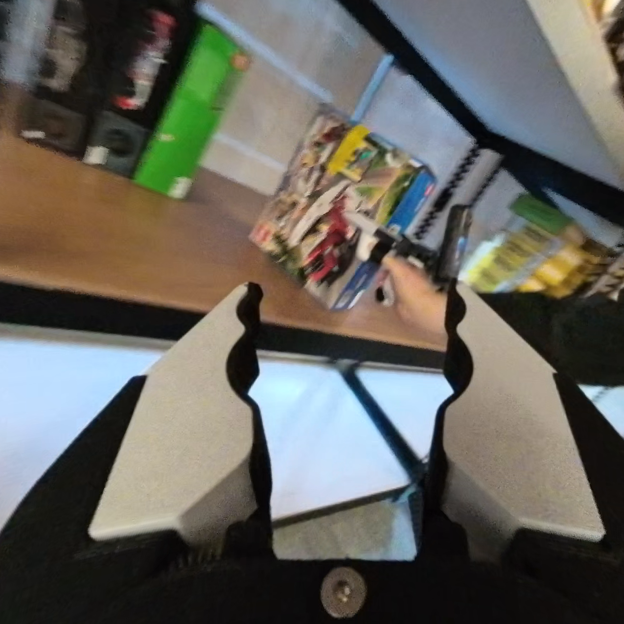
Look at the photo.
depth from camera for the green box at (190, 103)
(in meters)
around 0.628 meters
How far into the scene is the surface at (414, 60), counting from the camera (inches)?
around 40.6 inches
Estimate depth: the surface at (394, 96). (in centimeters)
around 115.6 centimeters
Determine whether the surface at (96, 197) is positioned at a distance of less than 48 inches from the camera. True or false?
true
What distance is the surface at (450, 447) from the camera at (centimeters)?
around 7.1 centimeters
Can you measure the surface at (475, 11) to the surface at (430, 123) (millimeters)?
around 752 millimeters
